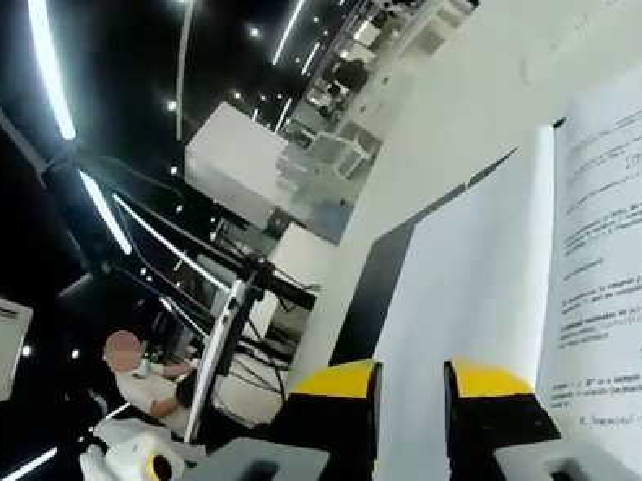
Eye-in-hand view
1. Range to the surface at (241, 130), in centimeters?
Close to 465 cm.
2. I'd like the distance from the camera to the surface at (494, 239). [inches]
Maybe 8 in.
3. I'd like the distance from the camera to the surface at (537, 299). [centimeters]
I'd say 15 cm.
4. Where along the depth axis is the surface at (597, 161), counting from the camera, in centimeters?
14 cm.
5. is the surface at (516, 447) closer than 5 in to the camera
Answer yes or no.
Yes
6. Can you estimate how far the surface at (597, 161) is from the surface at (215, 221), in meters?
Around 5.34 m, point to point.
